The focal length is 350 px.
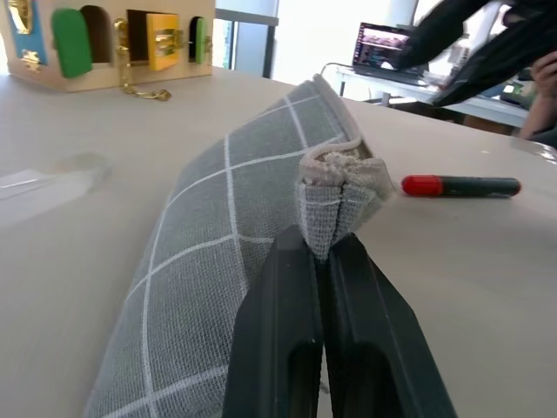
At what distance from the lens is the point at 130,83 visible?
47.4cm

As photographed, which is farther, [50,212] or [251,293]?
[50,212]

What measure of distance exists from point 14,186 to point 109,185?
0.184ft

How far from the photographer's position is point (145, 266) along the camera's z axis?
127 mm

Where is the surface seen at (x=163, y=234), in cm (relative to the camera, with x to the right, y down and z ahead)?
(-4.5, 0.9, 13.5)

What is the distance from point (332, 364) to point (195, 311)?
0.046 m

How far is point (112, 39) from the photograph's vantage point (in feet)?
1.478

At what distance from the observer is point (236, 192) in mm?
135

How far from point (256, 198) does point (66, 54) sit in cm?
40.7

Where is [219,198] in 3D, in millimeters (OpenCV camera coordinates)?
(-23, -5, 136)

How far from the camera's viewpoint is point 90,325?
0.134 metres

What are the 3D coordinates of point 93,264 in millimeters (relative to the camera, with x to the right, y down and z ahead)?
(-91, 26, 167)

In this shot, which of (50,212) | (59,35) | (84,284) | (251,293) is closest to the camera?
(251,293)

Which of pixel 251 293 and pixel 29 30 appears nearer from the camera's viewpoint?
pixel 251 293

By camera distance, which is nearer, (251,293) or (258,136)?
(251,293)

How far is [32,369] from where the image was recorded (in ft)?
0.377

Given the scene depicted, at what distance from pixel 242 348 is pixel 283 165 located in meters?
0.088

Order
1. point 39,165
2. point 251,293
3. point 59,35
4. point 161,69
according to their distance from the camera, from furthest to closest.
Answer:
1. point 161,69
2. point 59,35
3. point 39,165
4. point 251,293

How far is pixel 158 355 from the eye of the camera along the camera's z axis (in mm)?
92

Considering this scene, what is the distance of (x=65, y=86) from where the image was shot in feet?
1.378

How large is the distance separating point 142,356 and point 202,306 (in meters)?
0.021

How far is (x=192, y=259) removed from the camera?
0.113m

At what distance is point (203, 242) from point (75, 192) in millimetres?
152
